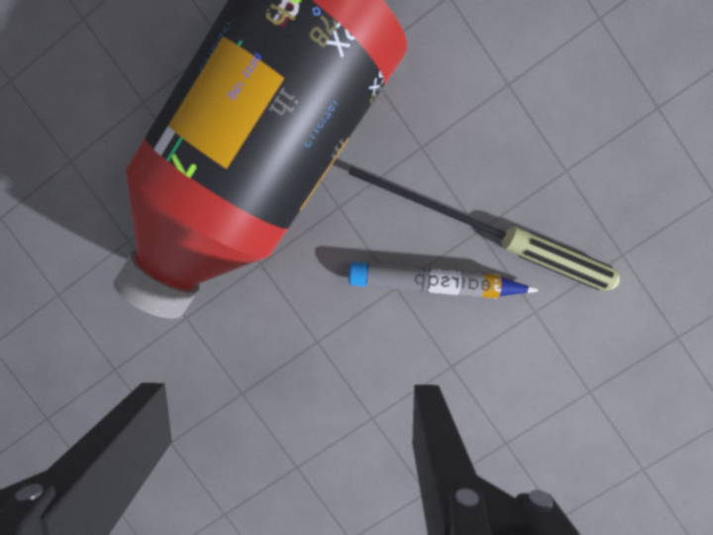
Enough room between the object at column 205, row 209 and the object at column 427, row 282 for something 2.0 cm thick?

yes

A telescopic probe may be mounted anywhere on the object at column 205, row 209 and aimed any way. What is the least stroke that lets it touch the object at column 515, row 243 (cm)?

1.2 cm

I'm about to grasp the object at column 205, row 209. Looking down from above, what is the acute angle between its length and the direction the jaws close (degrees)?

55°

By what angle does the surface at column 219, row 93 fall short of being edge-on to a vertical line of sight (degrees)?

80°

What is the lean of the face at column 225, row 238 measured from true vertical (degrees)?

51°

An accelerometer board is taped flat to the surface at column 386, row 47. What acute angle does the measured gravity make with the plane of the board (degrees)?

28°

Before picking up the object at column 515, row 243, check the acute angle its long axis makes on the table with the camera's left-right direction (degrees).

23°

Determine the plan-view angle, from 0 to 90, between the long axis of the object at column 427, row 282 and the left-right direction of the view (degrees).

5°

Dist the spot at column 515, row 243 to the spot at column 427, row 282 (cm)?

4.2 cm

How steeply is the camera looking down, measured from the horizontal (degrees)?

83°

